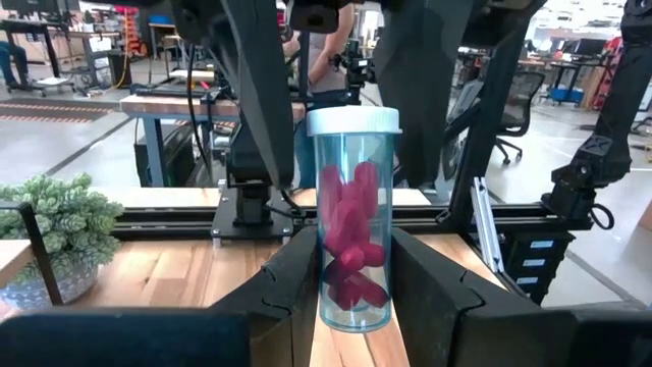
how far the point at 411,81 from the point at 556,346
[millimeters] Return JSON.
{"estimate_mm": 91}
For my depth test, please say which of the point at 515,67 and the point at 411,81 is the farther object. Return JSON.
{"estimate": "point at 515,67"}
When you look at this photo, can you tell me which of the two, the point at 632,64 or the point at 250,22, is positioned farther away from the camera that took it? Return JSON.
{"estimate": "point at 632,64"}
What's the depth of the point at 64,88 in this frame (millimeters)? Return JSON.
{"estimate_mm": 4869}
So which is further, the point at 556,346 or the point at 320,279? Return JSON.
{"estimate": "point at 320,279"}
